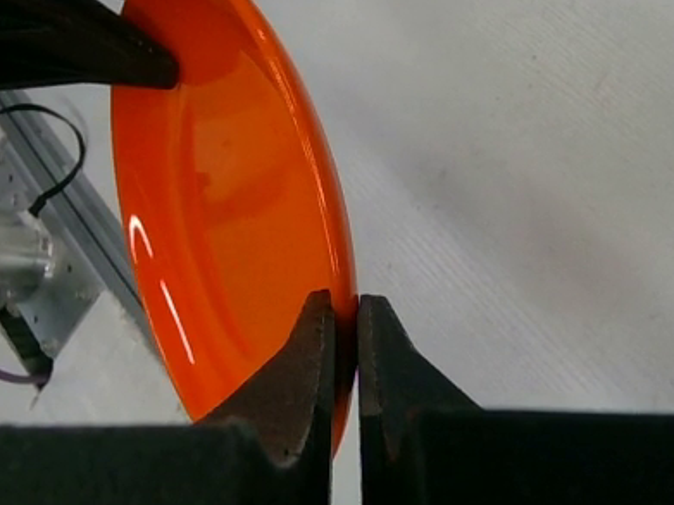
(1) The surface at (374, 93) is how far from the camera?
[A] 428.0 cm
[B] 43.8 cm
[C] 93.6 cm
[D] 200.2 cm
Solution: [B]
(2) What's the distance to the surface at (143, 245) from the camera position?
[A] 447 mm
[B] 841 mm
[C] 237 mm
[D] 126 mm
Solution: [C]
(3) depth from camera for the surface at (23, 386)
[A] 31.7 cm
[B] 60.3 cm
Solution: [B]
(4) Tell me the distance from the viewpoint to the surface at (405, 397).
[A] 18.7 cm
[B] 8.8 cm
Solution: [B]
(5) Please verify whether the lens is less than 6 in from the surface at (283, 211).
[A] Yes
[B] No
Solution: [B]
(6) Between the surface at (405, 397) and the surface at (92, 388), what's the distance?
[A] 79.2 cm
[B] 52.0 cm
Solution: [B]
